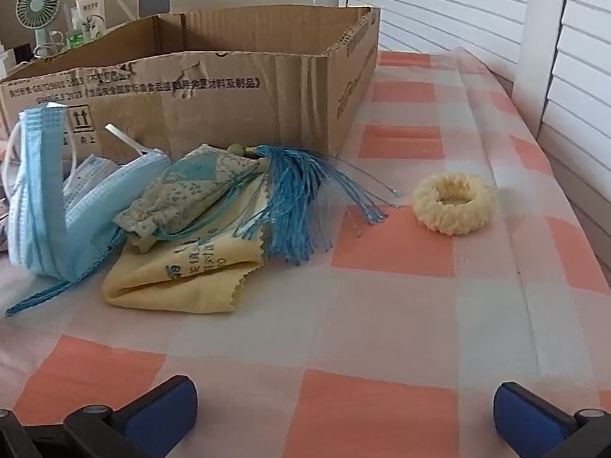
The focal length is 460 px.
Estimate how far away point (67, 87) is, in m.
0.239
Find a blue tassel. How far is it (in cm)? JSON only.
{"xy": [299, 175], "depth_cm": 23.4}
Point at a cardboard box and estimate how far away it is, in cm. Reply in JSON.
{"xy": [247, 74], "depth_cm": 22.7}
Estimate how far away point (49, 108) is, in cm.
16.7
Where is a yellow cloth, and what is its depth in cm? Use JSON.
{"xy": [182, 275], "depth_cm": 19.7}
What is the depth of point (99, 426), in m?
0.075
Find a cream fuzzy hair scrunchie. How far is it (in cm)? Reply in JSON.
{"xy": [471, 208], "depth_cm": 22.3}
